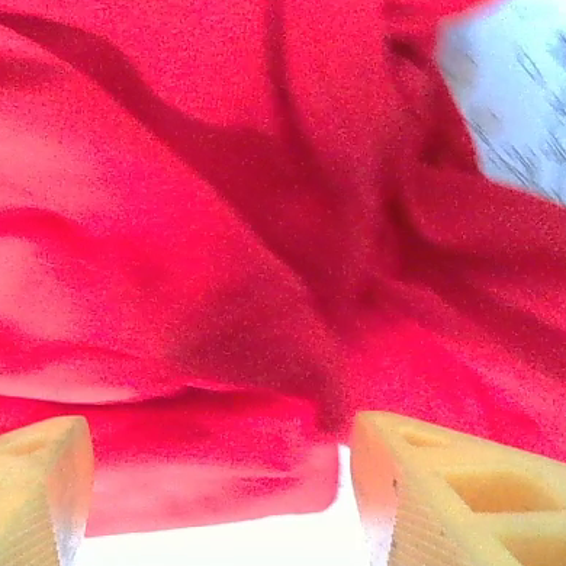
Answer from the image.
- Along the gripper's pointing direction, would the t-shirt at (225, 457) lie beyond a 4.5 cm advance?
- No
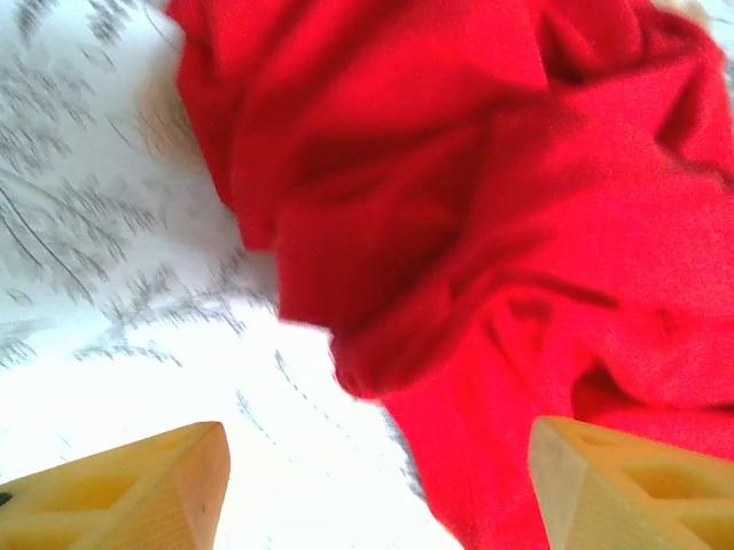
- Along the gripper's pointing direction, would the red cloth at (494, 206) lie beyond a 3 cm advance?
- Yes
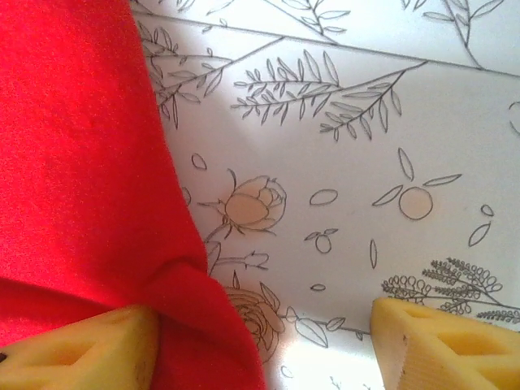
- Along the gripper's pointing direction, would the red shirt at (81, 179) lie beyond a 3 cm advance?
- No
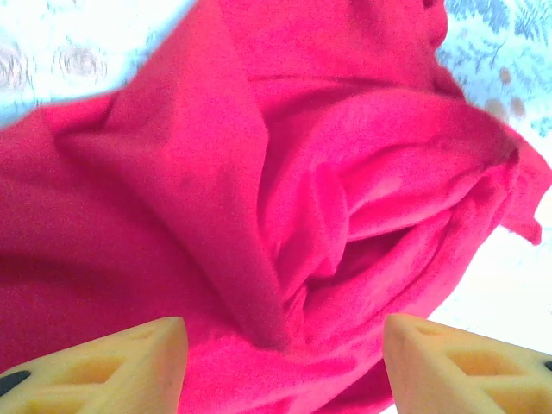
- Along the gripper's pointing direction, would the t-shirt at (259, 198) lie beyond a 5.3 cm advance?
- Yes
